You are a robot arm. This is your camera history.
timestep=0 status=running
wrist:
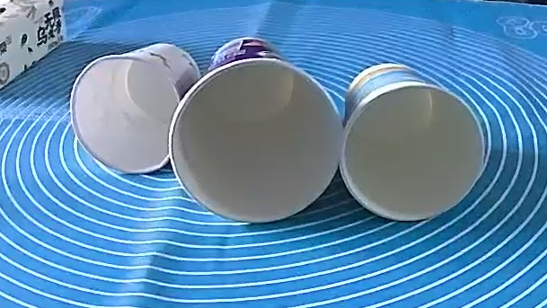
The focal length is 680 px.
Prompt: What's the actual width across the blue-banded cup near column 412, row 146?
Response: 71 mm, roughly.

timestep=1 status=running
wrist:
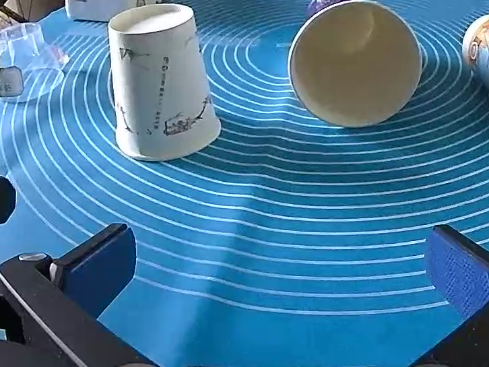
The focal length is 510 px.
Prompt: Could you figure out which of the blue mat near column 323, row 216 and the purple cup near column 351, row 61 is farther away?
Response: The purple cup, I'd say.

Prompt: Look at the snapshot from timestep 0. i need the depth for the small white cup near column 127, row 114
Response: Estimated at 343 mm.

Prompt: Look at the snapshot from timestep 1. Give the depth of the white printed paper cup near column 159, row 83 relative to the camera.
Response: Its depth is about 270 mm.

